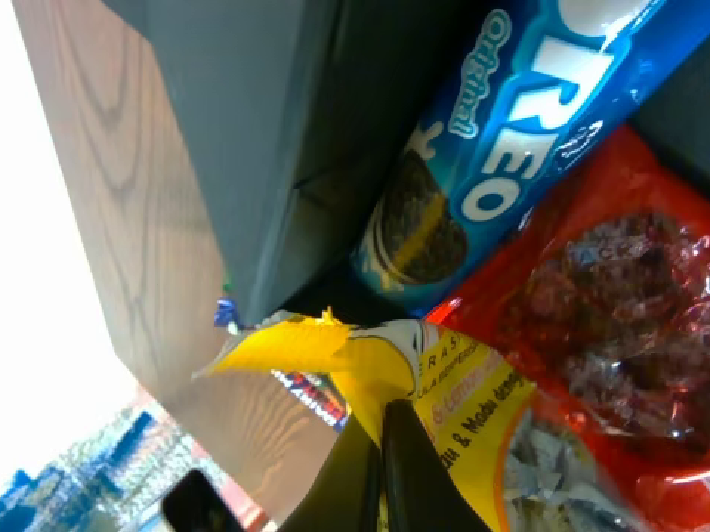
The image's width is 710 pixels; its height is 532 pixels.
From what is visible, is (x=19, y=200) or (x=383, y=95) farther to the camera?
(x=19, y=200)

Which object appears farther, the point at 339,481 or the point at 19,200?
the point at 19,200

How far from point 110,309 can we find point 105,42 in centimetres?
47.1

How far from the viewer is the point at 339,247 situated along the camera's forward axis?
17.9 cm

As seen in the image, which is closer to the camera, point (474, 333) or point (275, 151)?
point (275, 151)

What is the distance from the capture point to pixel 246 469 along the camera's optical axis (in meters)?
0.694

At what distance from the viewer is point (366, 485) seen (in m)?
0.066

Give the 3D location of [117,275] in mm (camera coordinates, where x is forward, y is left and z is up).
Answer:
(569, 275, -11)

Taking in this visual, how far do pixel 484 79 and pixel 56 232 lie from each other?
0.619 meters

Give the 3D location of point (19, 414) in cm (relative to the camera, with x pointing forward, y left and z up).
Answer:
(85.8, 58.4, -25.9)

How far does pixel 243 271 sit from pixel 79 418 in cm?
103.3

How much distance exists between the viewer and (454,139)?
5.17 inches

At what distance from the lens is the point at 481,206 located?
0.139 metres

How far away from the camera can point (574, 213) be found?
13.8cm

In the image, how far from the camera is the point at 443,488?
0.214 feet

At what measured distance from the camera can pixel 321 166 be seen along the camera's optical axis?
0.128m

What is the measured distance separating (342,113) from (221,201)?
3.21 inches

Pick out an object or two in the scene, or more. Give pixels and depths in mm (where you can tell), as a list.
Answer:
- yellow packet (469, 429)
- blue Oreo roll (500, 148): 125 mm
- red packet (647, 340): 138 mm
